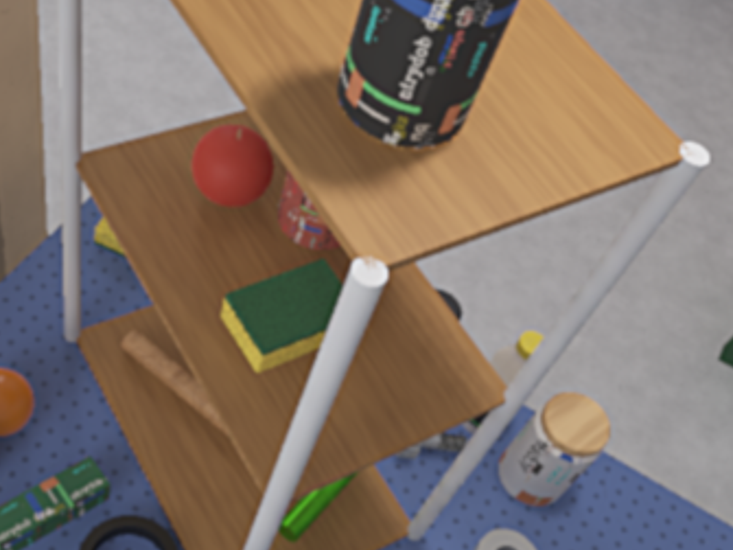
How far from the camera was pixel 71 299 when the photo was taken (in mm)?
993

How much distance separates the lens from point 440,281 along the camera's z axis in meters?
2.376

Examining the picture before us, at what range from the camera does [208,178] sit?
80.8 centimetres

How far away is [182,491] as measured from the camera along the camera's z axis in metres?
0.972

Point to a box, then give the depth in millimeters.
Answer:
(3,531), 870 millimeters

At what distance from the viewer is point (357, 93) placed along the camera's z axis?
1.684 feet

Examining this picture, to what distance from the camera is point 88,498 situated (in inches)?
36.07

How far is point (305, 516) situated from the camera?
96.3 cm

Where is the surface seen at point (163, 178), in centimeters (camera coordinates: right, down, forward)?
(-18.2, -8.6, 85.2)

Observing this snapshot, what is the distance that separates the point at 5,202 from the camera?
1.272 m
